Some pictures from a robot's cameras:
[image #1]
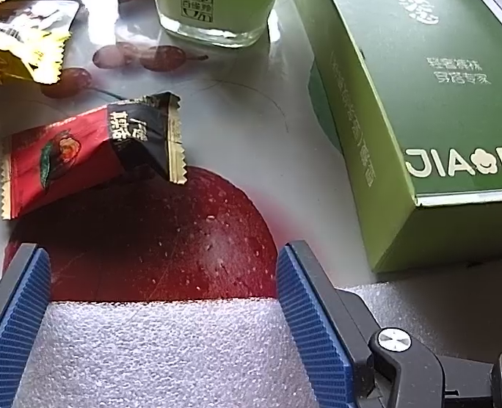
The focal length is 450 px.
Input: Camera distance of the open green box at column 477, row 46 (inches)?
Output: about 8.3 inches
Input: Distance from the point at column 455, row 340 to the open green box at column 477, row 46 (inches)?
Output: about 6.4 inches
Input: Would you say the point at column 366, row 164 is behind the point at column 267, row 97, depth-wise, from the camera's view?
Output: no
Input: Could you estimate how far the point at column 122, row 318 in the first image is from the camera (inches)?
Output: about 4.5 inches
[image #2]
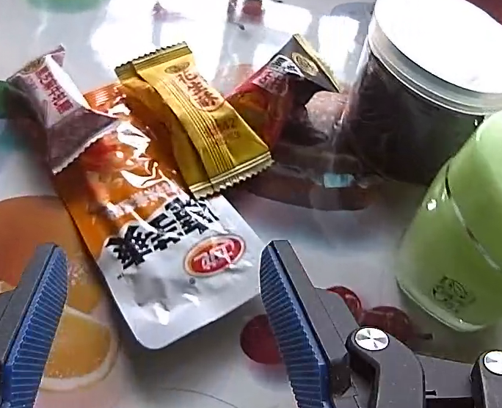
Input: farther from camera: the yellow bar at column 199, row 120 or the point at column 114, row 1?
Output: the point at column 114, row 1
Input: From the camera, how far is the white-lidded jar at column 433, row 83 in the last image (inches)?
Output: about 5.8 inches
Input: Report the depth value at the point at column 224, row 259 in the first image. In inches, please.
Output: about 5.3 inches
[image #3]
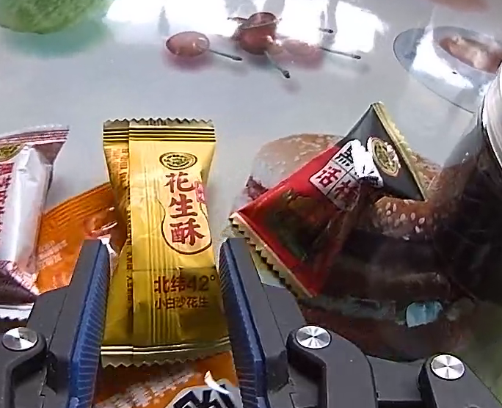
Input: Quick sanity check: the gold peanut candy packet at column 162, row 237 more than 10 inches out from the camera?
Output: no
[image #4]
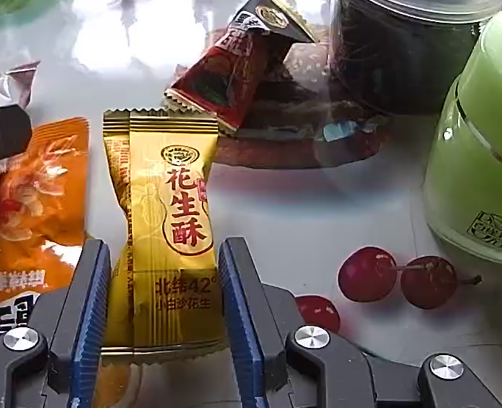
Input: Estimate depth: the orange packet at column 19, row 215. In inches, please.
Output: about 5.7 inches
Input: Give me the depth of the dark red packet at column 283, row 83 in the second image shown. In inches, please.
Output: about 7.3 inches
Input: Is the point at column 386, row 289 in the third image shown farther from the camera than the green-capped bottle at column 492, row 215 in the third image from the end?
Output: yes
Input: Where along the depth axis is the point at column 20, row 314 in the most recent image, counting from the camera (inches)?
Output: about 5.0 inches
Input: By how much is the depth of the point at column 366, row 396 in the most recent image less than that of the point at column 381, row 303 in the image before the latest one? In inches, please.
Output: 2.7 inches
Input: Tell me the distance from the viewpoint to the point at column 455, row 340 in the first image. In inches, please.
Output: about 4.8 inches
